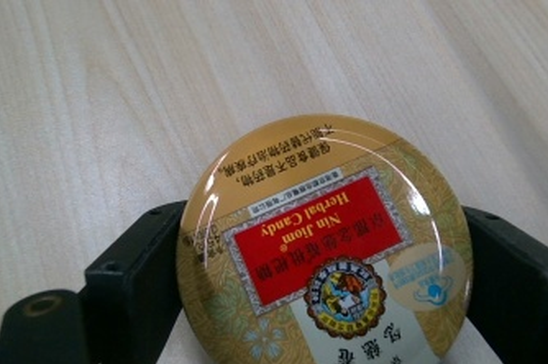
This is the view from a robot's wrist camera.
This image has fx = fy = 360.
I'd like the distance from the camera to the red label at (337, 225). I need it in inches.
Estimated at 3 in.
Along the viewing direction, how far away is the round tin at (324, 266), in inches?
Close to 3 in.
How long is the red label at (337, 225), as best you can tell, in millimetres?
I'd say 32 mm.
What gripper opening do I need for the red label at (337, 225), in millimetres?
Around 13 mm across.
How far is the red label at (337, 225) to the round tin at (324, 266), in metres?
~0.01 m
